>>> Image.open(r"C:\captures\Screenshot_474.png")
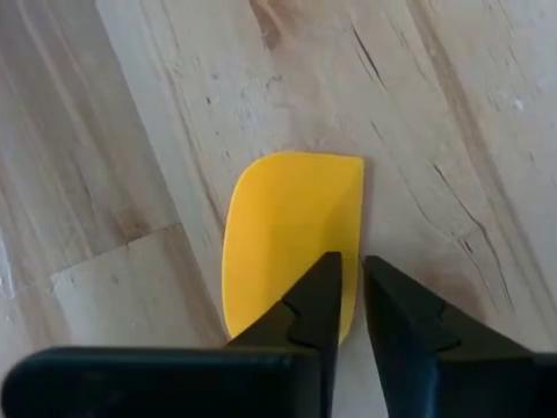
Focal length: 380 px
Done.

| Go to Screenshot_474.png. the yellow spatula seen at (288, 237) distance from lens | 10.0 centimetres |
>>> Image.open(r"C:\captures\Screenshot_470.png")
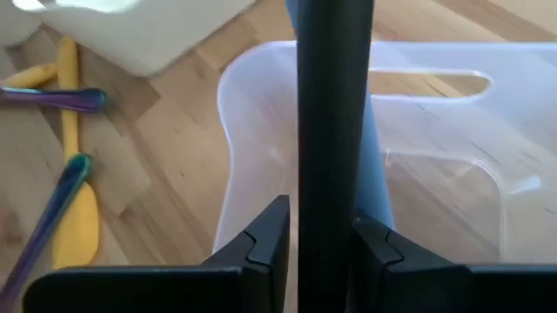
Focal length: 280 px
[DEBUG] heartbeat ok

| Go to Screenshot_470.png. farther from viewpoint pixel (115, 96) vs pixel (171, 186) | pixel (115, 96) |
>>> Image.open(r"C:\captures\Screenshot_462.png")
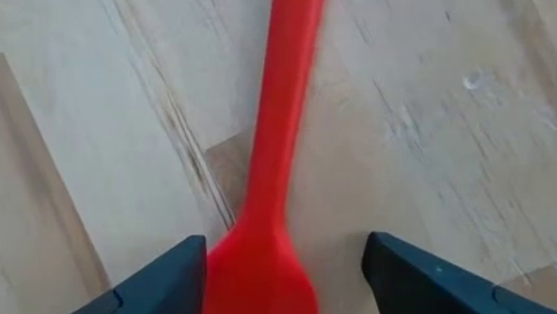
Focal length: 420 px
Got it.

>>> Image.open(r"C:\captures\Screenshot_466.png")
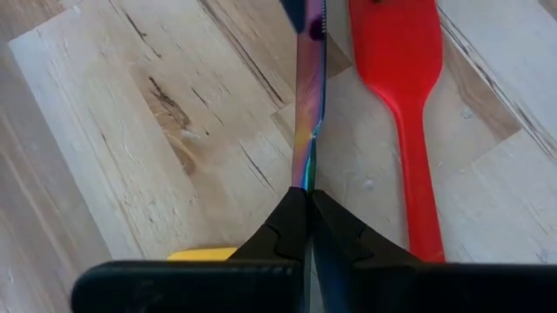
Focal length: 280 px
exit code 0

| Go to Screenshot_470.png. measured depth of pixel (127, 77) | 23.1 centimetres |
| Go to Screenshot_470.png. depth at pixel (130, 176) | 20.1 centimetres |
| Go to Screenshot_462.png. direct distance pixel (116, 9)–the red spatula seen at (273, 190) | 6.2 centimetres |
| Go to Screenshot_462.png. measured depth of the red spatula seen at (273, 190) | 9.9 centimetres |
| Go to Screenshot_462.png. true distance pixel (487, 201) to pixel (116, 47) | 9.8 centimetres |
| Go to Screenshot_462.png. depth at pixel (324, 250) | 10.3 centimetres |
